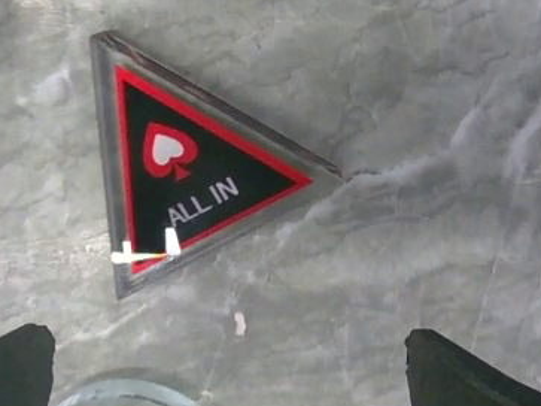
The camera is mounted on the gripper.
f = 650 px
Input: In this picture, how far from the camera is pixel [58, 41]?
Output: Its depth is about 16.5 centimeters.
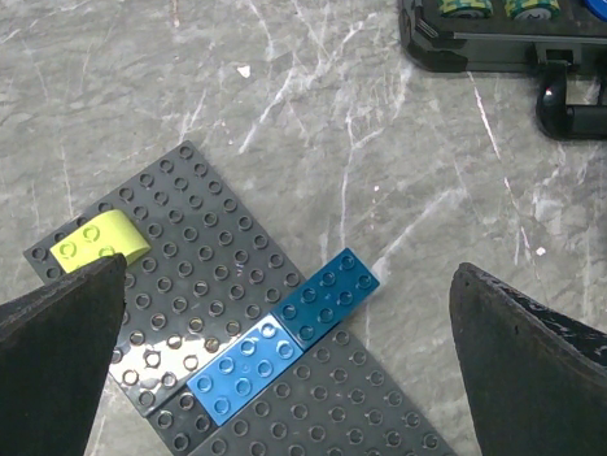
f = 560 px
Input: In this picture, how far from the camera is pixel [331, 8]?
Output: Its depth is about 45.4 centimeters.
